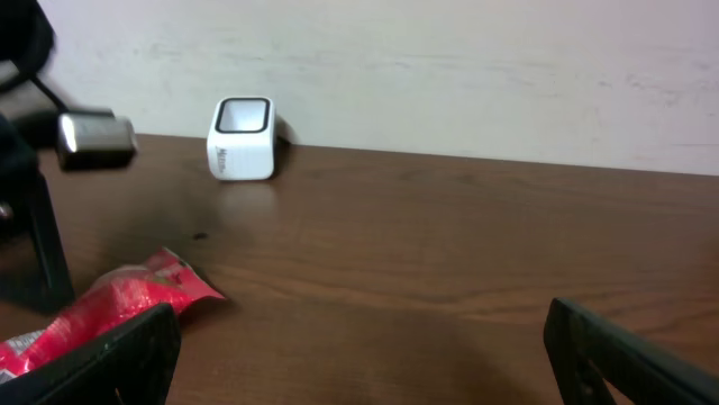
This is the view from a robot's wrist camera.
Input: State the lateral offset of the white barcode scanner near (240, 138) with respect to the gripper tips. Answer in cm. No need to be exact.
Output: Left: 15 cm.
Input: What's the distance from my viewpoint to the white barcode scanner near (240, 138) (cm)? No need to be exact.
Output: Approx. 48 cm.
